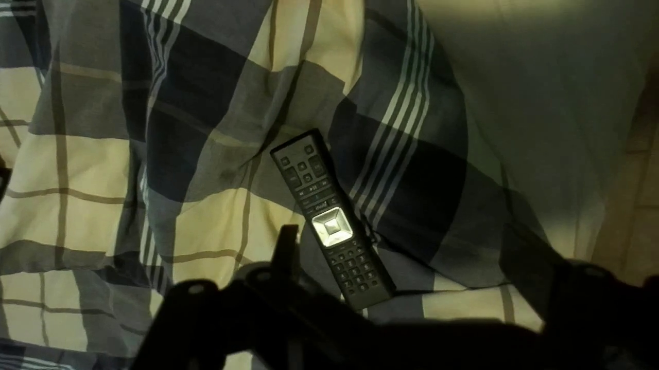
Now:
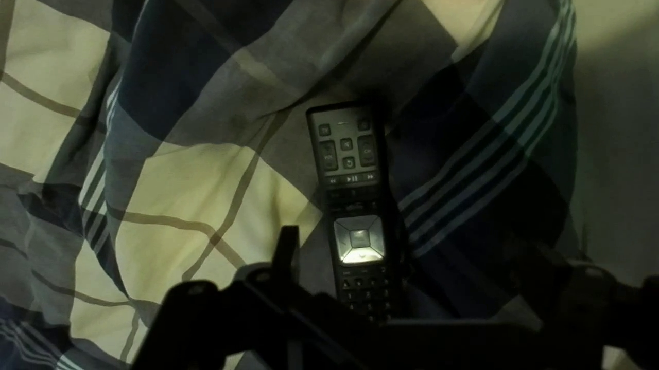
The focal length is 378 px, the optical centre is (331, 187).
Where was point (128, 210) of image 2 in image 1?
[175, 255]
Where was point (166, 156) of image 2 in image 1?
[188, 211]
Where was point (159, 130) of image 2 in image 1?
[179, 196]
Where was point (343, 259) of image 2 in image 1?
[325, 244]
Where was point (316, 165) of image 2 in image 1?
[288, 186]
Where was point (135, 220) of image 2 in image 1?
[181, 260]
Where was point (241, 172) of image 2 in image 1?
[242, 206]
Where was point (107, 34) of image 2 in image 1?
[127, 141]
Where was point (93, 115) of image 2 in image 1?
[133, 198]
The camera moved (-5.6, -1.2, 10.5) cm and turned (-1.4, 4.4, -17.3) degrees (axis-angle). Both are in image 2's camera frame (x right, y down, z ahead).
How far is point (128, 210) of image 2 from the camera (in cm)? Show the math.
Same point in image 1: (175, 255)
Lens distortion: small
Corrected for the turn = (175, 255) rotated by (1.4, -4.4, 17.3) degrees = (128, 192)
Parallax in y = 192 - 210 = -18 px
Pixels from centre = 192 - 187 = 5 px
Depth = (focal length * move down - pixels from centre * move ahead) / parallax = (378 * (-1.2) - 5 * 10.5) / (-18) = (-453.6 - 52.5) / (-18) = -506.1 / (-18) = 28.1 cm
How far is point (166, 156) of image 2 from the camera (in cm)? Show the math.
Same point in image 1: (188, 211)
Lens distortion: small
Corrected for the turn = (188, 211) rotated by (1.4, -4.4, 17.3) degrees = (155, 153)
Parallax in x = 155 - 166 = -11 px
Pixels from centre = 155 - 331 = -176 px
Depth = (focal length * move right - pixels from centre * move ahead) / parallax = (378 * (-5.6) - (-176) * 10.5) / (-11) = (-2116.8 - (-1848)) / (-11) = -268.8 / (-11) = 24.4 cm
